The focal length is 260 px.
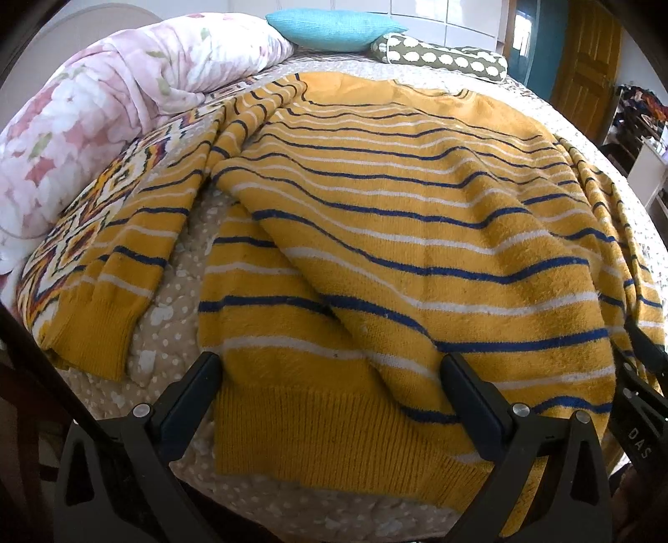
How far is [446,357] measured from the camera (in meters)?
0.095

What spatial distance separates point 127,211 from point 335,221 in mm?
164

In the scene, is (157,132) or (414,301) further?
(157,132)

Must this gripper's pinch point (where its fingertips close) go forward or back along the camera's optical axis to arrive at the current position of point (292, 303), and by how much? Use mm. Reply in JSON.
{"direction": "back", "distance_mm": 20}

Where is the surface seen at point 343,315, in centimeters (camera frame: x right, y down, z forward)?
(0.5, 1.4, 10.3)

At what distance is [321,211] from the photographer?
148mm

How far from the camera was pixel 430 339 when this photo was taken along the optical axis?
10.6cm

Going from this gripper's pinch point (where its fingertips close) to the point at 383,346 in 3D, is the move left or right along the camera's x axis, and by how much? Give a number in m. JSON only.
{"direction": "right", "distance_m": 0.019}

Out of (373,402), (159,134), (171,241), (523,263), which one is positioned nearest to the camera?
(373,402)

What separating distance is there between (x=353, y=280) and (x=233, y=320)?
5.5cm

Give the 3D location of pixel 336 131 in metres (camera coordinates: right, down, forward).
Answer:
(0.004, -0.148, 0.224)

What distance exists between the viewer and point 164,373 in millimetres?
103

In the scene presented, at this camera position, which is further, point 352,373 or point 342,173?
point 342,173

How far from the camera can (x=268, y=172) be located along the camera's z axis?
0.534 feet

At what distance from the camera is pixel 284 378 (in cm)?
9.4

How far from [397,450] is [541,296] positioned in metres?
0.101

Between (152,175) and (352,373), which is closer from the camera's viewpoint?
(352,373)

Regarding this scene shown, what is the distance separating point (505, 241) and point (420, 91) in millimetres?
322

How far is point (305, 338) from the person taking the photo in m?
0.102

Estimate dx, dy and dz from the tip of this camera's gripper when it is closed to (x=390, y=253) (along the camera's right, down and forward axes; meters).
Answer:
(0.032, -0.050, 0.007)

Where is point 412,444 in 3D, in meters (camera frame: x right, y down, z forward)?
(0.031, 0.063, 0.081)

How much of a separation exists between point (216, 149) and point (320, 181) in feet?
0.323

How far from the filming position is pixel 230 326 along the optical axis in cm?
10.5

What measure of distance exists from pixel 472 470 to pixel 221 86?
30.96 inches

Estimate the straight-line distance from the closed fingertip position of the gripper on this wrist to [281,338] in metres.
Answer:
0.038

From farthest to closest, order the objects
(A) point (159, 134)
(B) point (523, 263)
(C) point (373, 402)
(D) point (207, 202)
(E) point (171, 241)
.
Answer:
(A) point (159, 134) → (D) point (207, 202) → (E) point (171, 241) → (B) point (523, 263) → (C) point (373, 402)

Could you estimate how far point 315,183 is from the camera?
0.569 ft
